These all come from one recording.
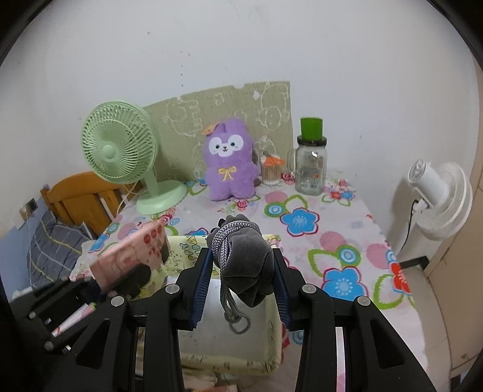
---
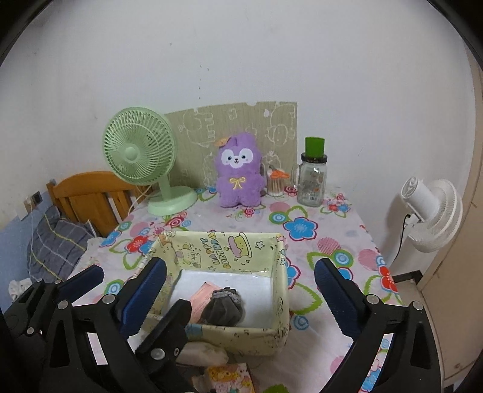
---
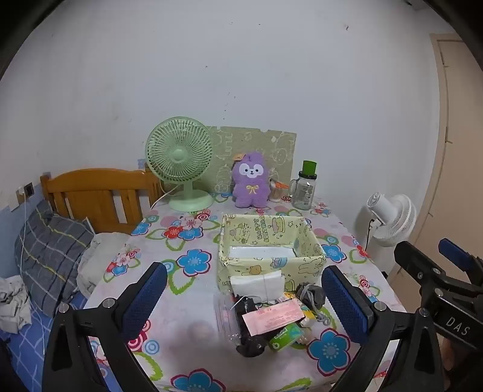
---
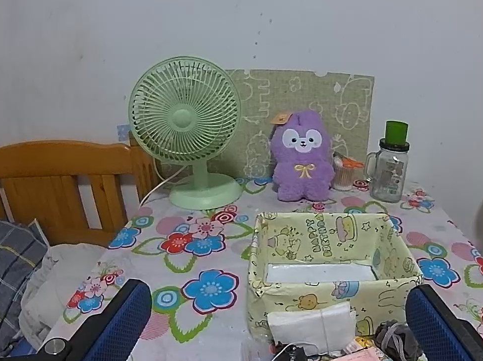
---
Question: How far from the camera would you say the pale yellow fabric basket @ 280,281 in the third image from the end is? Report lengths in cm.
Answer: The z-distance from the camera to the pale yellow fabric basket @ 280,281 in the third image from the end is 19.8 centimeters.

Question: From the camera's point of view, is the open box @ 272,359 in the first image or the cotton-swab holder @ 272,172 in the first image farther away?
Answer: Seen from the camera, of the cotton-swab holder @ 272,172 in the first image and the open box @ 272,359 in the first image the further one is the cotton-swab holder.

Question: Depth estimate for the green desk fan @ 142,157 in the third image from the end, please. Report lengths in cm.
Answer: The distance from the camera to the green desk fan @ 142,157 in the third image from the end is 39.8 centimeters.

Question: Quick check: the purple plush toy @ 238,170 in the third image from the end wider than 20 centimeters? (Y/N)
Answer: N.

